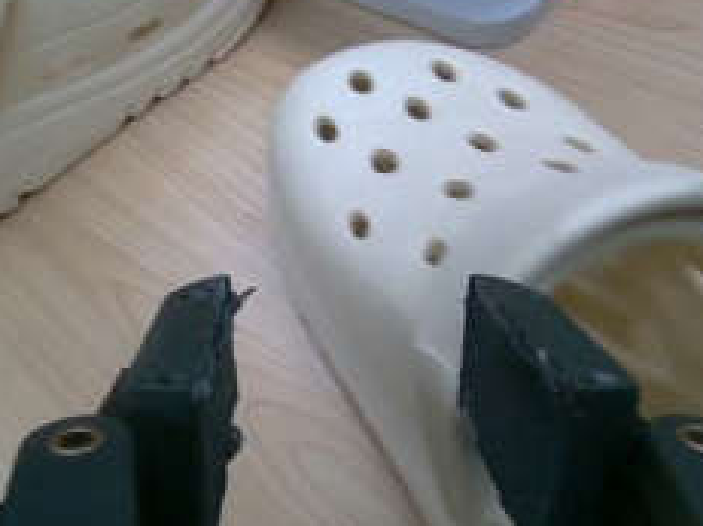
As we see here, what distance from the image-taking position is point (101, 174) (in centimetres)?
28.2

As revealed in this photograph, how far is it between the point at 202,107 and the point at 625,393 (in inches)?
10.07

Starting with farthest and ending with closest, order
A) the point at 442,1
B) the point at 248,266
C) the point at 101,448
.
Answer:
the point at 442,1 → the point at 248,266 → the point at 101,448

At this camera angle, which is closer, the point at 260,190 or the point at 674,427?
the point at 674,427

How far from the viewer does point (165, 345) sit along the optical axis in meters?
0.083

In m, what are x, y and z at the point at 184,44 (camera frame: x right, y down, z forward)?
(-0.074, -0.096, 0.288)

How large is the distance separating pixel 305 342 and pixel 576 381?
160 millimetres

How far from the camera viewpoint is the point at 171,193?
27.0 cm

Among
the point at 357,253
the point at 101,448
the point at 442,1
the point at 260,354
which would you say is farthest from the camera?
the point at 442,1

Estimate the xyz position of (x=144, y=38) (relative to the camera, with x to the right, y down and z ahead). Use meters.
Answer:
(-0.087, -0.094, 0.275)

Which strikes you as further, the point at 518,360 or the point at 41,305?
the point at 41,305

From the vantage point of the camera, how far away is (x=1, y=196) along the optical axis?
267mm

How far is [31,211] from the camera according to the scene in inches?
10.91

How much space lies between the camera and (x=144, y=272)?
9.91 inches

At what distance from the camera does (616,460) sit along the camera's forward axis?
7.4 centimetres

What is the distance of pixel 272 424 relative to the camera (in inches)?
8.37

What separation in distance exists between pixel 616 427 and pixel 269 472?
150 millimetres

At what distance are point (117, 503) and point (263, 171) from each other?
218 millimetres

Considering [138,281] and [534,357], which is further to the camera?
[138,281]

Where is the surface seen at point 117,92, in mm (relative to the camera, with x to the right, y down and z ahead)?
(-101, -73, 280)

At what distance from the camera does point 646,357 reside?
0.181 m

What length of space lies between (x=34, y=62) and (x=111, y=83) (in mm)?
33
